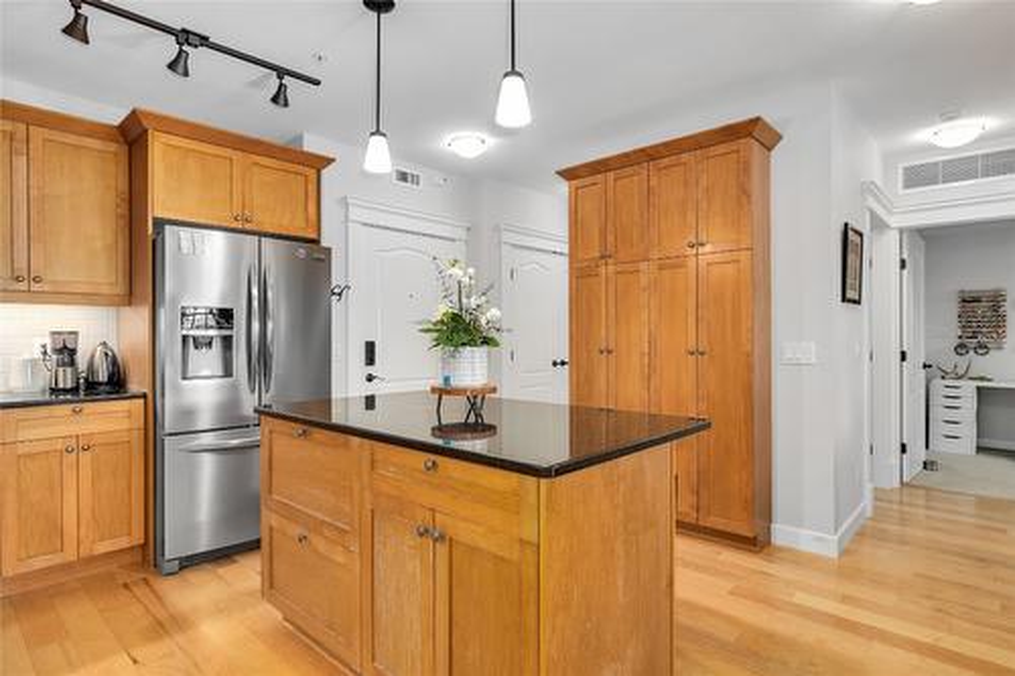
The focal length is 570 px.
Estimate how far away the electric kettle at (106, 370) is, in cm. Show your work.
Edges: (104, 341), (104, 393)
Physical size ≈ 30.0 cm
Size in pixels = 393 − 341 = 52 px
Depth = focal length × physical size / size in pixels = 570 × 30.0 / 52 = 328.8 cm
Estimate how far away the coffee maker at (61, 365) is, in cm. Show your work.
Edges: (61, 330), (62, 393)
Physical size ≈ 35.7 cm
Size in pixels = √((62 − 61)² + (393 − 330)²) = 63 px
Depth = focal length × physical size / size in pixels = 570 × 35.7 / 63 = 323.0 cm
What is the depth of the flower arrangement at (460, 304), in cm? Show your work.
Edges: (456, 259), (456, 349)
Physical size ≈ 32.3 cm
Size in pixels = 349 − 259 = 90 px
Depth = focal length × physical size / size in pixels = 570 × 32.3 / 90 = 204.6 cm
